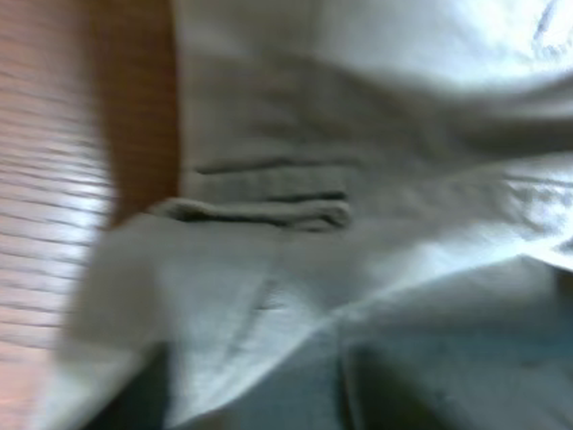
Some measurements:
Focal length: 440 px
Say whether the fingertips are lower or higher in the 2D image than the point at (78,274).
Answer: lower
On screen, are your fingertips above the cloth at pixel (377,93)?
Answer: no
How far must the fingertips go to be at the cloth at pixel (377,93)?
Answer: roughly 8.6 centimeters
